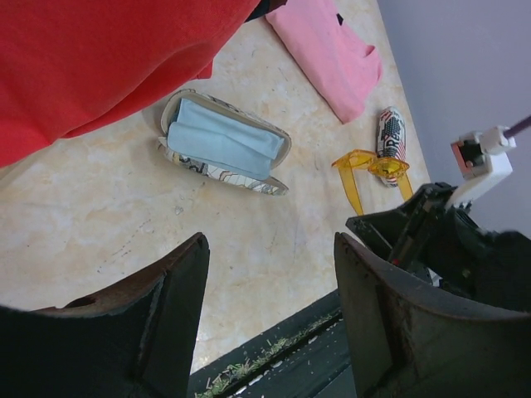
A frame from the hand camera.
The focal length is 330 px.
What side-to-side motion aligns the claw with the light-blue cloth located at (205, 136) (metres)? 0.075 to the left
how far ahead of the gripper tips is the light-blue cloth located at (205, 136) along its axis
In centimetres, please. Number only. 20.6
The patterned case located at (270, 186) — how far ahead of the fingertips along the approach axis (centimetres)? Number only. 16.4
